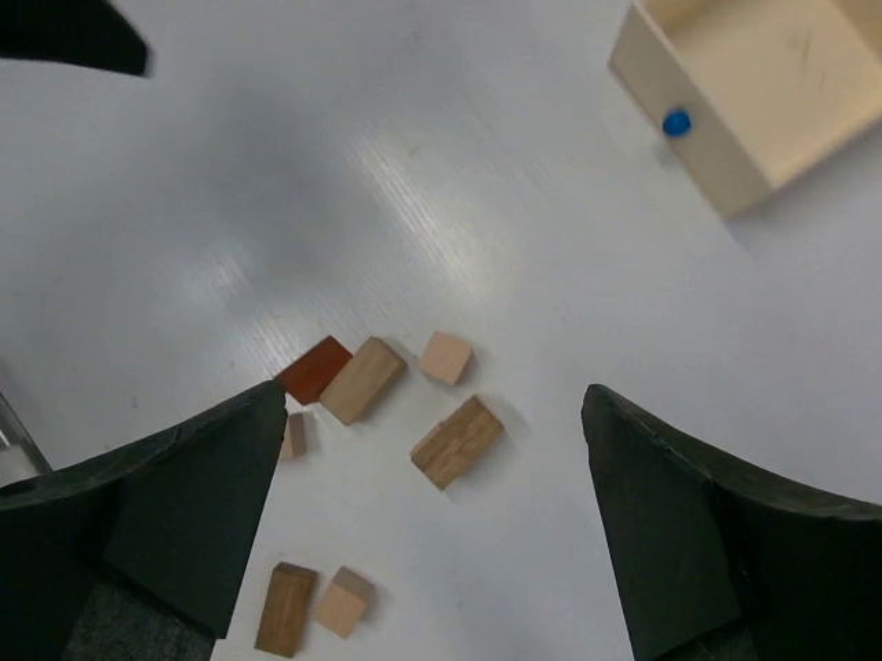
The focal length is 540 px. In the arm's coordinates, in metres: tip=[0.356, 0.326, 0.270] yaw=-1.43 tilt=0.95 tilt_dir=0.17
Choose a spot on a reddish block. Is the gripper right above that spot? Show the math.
Reddish block: pixel (313, 369)
Where the gripper would land: (466, 378)
Gap right in the picture ≈ -0.108 m
Gap up in the picture ≈ 0.006 m
Picture right, in the arm's axes = (cos(yaw), sin(yaw)) = (cos(-1.43), sin(-1.43)) = (0.140, -0.990)
Picture up, in the arm's axes = (-sin(yaw), cos(yaw)) = (0.990, 0.140)
Move = gap right × picture right + gap up × picture up = -0.108 × (0.140, -0.990) + 0.006 × (0.990, 0.140) = (-0.009, 0.108) m
Goal = tip + move = (0.356, 0.326) + (-0.009, 0.108) = (0.347, 0.434) m
Length of the move = √((-0.009)² + 0.108²) = 0.108 m
Lined up (within 0.02 m)? 0.108 ≥ 0.02, so no
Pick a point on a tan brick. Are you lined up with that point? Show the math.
Tan brick: pixel (364, 378)
Where the gripper would land: (466, 378)
Gap right in the picture ≈ -0.071 m
Gap up in the picture ≈ 0.001 m
Picture right, in the arm's axes = (cos(yaw), sin(yaw)) = (cos(-1.43), sin(-1.43)) = (0.140, -0.990)
Picture up, in the arm's axes = (-sin(yaw), cos(yaw)) = (0.990, 0.140)
Move = gap right × picture right + gap up × picture up = -0.071 × (0.140, -0.990) + 0.001 × (0.990, 0.140) = (-0.009, 0.070) m
Goal = tip + move = (0.356, 0.326) + (-0.009, 0.070) = (0.347, 0.396) m
Length of the move = √((-0.009)² + 0.070²) = 0.071 m
Lined up (within 0.02 m)? 0.071 ≥ 0.02, so no
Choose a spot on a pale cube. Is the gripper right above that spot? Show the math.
Pale cube: pixel (445, 357)
Where the gripper would land: (466, 378)
Gap right in the picture ≈ -0.013 m
Gap up in the picture ≈ 0.015 m
Picture right, in the arm's axes = (cos(yaw), sin(yaw)) = (cos(-1.43), sin(-1.43)) = (0.140, -0.990)
Picture up, in the arm's axes = (-sin(yaw), cos(yaw)) = (0.990, 0.140)
Move = gap right × picture right + gap up × picture up = -0.013 × (0.140, -0.990) + 0.015 × (0.990, 0.140) = (0.013, 0.015) m
Goal = tip + move = (0.356, 0.326) + (0.013, 0.015) = (0.369, 0.341) m
Length of the move = √(0.013² + 0.015²) = 0.01985 m
Lined up (within 0.02 m)? 0.01985 < 0.02, so yes
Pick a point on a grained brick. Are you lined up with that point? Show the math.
Grained brick: pixel (458, 441)
Where the gripper would land: (466, 378)
Gap right in the picture ≈ -0.004 m
Gap up in the picture ≈ -0.041 m
Picture right, in the arm's axes = (cos(yaw), sin(yaw)) = (cos(-1.43), sin(-1.43)) = (0.140, -0.990)
Picture up, in the arm's axes = (-sin(yaw), cos(yaw)) = (0.990, 0.140)
Move = gap right × picture right + gap up × picture up = -0.004 × (0.140, -0.990) + (-0.041) × (0.990, 0.140) = (-0.041, -0.002) m
Goal = tip + move = (0.356, 0.326) + (-0.041, -0.002) = (0.315, 0.324) m
Length of the move = √((-0.041)² + (-0.002)²) = 0.041 m
Lined up (within 0.02 m)? 0.041 ≥ 0.02, so no
